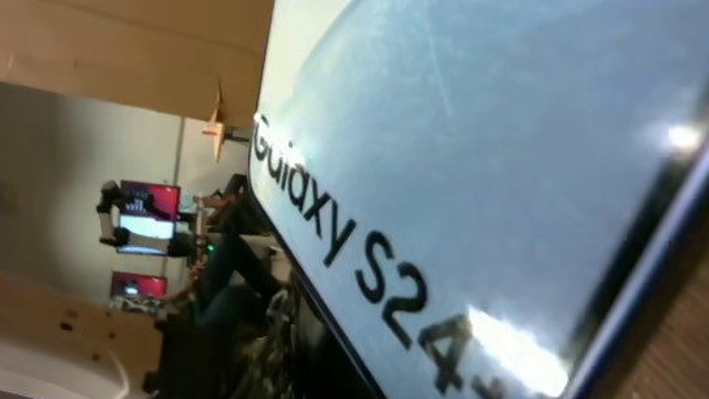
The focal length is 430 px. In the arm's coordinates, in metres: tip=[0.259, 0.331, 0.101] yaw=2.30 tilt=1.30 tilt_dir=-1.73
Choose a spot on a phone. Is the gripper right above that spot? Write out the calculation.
Phone: pixel (500, 158)
Going straight down, the gripper lands at: (656, 347)
Error right in the image ~ 0.070 m (measured in the arm's xy plane; from this camera angle, the point appears left of the landing spot)
Error up in the image ~ 0.009 m
Image right, in the arm's axes = (cos(yaw), sin(yaw)) = (cos(2.30), sin(2.30)) = (-0.666, 0.746)
Image up, in the arm's axes = (-sin(yaw), cos(yaw)) = (-0.746, -0.666)
Move = error right * image right + error up * image up = 0.070 * (-0.666, 0.746) + 0.009 * (-0.746, -0.666) = (-0.053, 0.046) m
Goal = tip + move = (0.259, 0.331) + (-0.053, 0.046) = (0.206, 0.377) m
Distance to move = sqrt((-0.053)**2 + 0.046**2) = 0.070 m
Lined up (within 0.02 m)? 0.070 >= 0.02, so no
